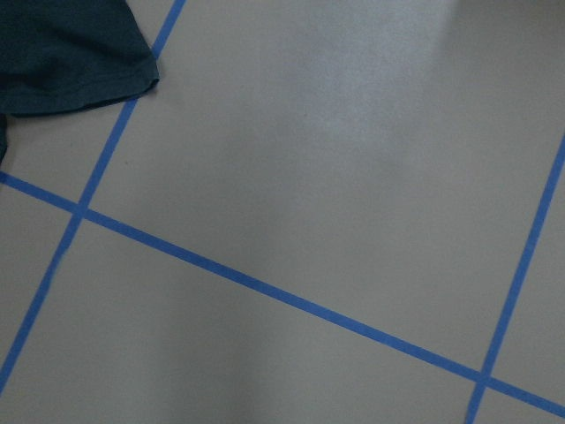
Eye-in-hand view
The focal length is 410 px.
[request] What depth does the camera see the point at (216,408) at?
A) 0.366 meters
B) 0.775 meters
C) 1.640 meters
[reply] A
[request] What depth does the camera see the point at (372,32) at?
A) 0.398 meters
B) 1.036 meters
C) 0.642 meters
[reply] A
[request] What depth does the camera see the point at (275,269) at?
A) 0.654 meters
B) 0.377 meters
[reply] B
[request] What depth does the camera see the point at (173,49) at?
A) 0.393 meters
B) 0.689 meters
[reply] A
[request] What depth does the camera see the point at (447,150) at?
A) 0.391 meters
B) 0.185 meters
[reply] A
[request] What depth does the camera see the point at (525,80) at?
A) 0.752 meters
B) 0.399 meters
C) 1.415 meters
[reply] B
